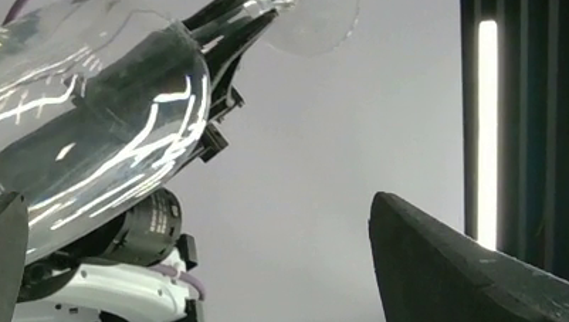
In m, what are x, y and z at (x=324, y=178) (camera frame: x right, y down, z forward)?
(0.057, 0.025, 0.951)

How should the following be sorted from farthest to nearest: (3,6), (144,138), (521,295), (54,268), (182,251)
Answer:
(3,6)
(182,251)
(54,268)
(144,138)
(521,295)

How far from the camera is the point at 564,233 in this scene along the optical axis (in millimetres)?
2359

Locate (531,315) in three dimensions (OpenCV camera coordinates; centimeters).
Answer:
(3.0, 1.9, 8.2)

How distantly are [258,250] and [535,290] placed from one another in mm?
859

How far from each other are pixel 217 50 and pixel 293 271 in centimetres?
74.4

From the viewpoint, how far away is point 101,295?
1.500ft

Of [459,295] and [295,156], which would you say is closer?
[459,295]

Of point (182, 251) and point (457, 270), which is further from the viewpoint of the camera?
point (182, 251)

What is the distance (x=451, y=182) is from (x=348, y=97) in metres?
0.226

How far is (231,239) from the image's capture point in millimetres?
924

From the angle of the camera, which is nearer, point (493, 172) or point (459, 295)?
point (459, 295)

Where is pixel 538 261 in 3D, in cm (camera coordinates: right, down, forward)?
(94.8, 37.7, 247.5)

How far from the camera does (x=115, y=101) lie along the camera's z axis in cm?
17.0

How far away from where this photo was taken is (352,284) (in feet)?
3.267

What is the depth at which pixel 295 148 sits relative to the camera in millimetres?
930

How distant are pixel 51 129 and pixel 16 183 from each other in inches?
0.68

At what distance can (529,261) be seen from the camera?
99.53 inches

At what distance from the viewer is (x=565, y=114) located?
2.299 metres

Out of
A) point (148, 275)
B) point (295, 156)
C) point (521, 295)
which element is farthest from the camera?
point (295, 156)

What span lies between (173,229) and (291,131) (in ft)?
1.749

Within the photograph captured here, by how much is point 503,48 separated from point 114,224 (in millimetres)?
2438

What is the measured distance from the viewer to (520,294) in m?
0.090
